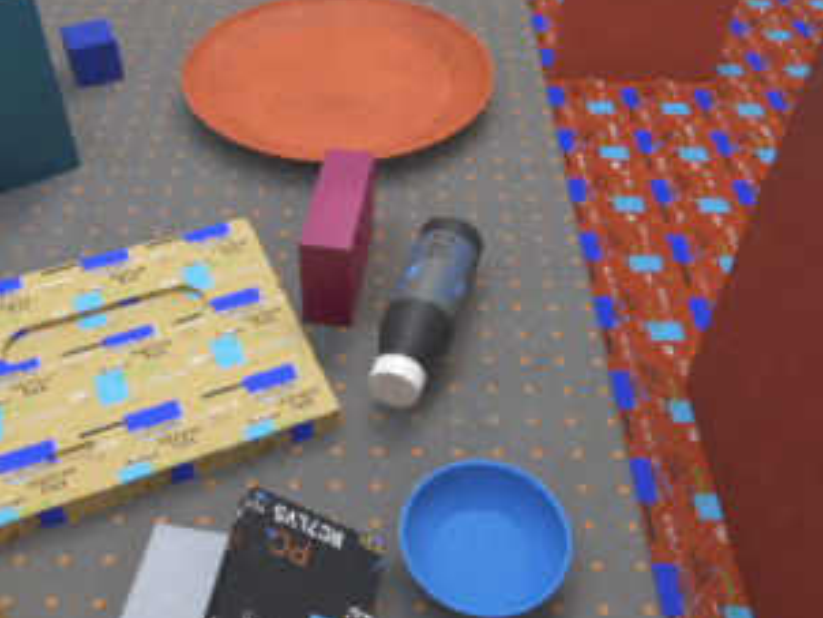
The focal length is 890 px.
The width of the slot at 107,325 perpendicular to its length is 1.4 in.
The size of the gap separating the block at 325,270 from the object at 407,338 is 0.9 in.
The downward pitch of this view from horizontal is 47 degrees.
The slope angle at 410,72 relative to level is 0 degrees.
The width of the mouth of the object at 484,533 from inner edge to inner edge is 3.2 in.
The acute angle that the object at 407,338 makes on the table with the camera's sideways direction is 73 degrees.
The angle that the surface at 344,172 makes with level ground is 0 degrees.
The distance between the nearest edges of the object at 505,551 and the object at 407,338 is 1.9 in.
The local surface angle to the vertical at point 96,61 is 1 degree.
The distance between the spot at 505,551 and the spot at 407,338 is 5.0 in.
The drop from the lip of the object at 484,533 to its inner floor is 0.8 in.
